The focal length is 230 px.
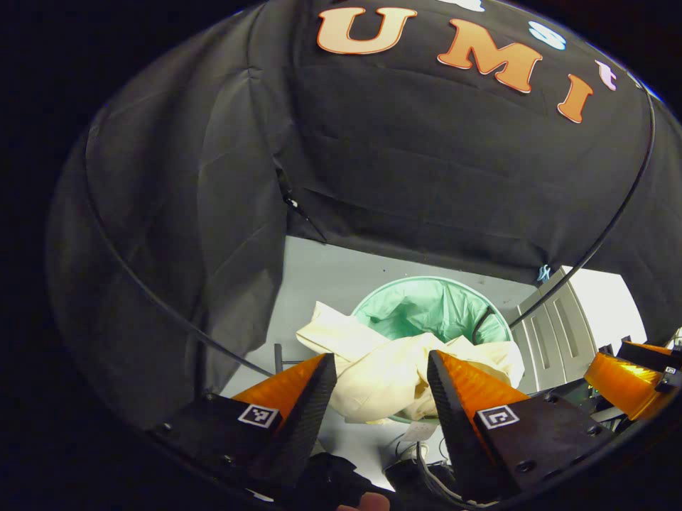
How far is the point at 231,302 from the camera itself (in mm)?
906

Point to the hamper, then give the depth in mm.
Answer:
[554, 333], 427 mm

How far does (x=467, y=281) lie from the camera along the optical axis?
1230 millimetres

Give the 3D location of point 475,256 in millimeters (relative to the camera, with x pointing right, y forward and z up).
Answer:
(775, 1151, -5)

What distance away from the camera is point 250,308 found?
3.333 ft

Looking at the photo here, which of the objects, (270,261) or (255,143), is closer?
(255,143)

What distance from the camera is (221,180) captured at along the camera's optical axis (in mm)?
763

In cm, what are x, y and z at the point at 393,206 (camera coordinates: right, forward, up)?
(24.9, 105.0, 27.2)

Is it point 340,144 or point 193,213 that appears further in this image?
point 340,144

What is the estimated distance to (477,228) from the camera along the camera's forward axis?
988mm

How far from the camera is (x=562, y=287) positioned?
0.445 metres

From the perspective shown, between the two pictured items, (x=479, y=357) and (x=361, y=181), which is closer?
(x=479, y=357)

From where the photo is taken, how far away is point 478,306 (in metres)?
0.521

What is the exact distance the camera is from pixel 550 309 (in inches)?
18.87

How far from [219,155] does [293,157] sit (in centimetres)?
38.3

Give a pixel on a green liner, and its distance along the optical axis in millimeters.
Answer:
[426,312], 661 millimeters

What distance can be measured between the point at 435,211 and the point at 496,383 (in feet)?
3.410

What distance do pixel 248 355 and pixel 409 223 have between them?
1.128 meters

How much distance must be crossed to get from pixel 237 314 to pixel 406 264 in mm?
988

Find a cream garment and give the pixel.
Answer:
[369,376]
